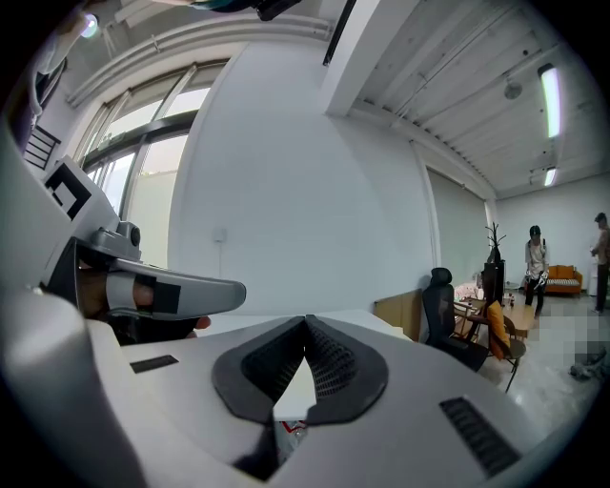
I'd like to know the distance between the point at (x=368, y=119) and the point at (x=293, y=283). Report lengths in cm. About 163.3 centimetres, straight-line.
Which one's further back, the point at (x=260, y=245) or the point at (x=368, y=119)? My answer is the point at (x=368, y=119).
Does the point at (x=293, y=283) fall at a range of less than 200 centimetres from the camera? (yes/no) Yes
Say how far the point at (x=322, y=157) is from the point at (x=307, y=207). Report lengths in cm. The distance is about 43.0 centimetres.
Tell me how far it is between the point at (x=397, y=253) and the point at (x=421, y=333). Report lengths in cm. About 87.3 centimetres, straight-line.
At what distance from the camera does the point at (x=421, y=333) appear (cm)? About 103.7 centimetres.
